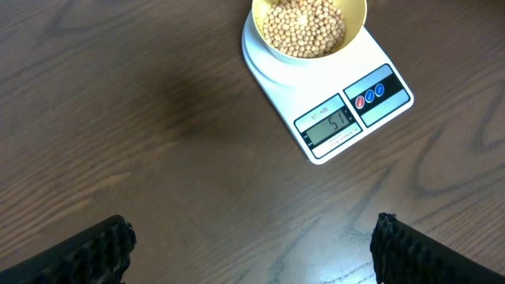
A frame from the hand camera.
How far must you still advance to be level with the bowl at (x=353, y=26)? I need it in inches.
10

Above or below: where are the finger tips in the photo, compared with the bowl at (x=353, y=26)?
Below.

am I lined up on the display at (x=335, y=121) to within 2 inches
No.

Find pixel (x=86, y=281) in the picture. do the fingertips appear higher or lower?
Higher.

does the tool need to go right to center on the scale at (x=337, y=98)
Yes.

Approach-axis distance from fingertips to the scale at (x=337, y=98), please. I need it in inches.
9

